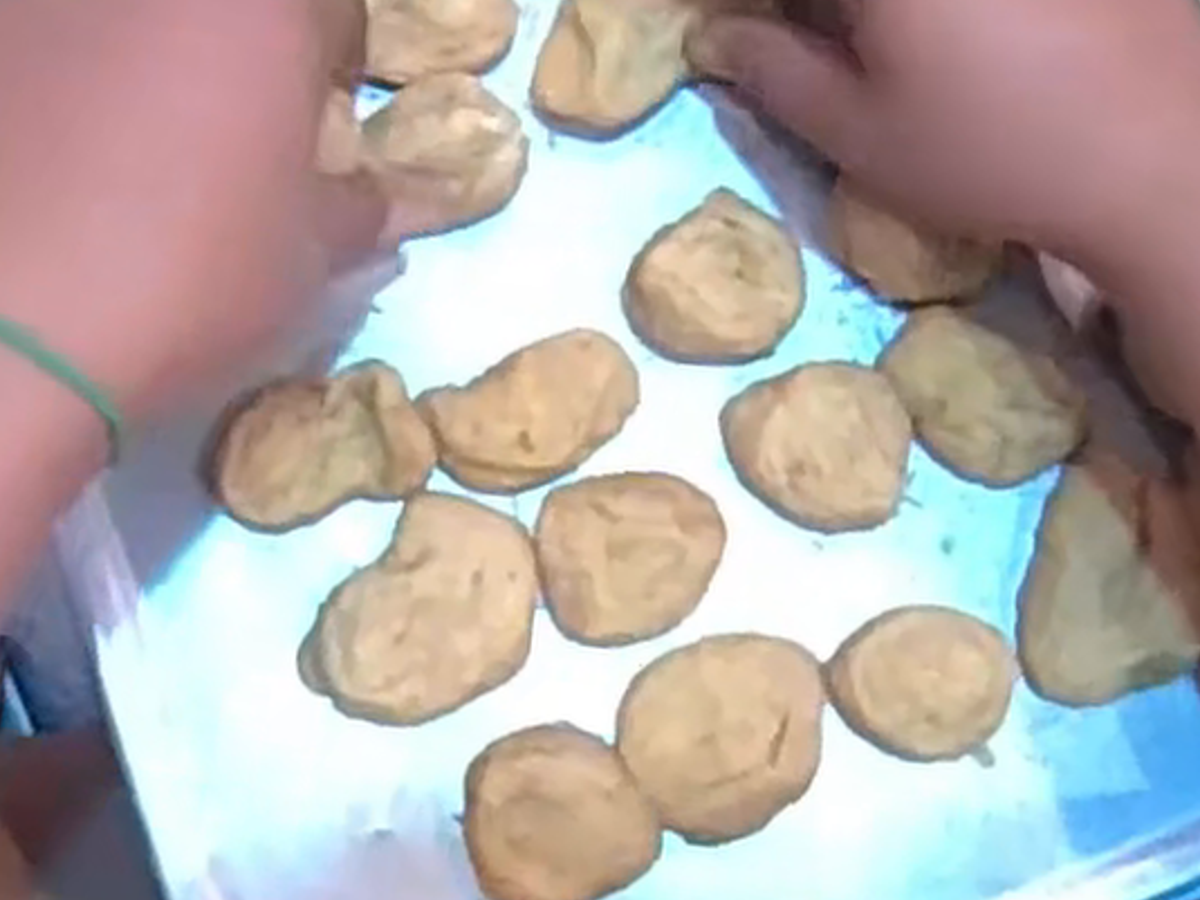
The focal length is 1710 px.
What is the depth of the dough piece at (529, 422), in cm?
38.5
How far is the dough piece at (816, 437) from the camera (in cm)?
38.7
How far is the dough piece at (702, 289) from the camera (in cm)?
39.5
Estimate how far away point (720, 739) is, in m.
0.368
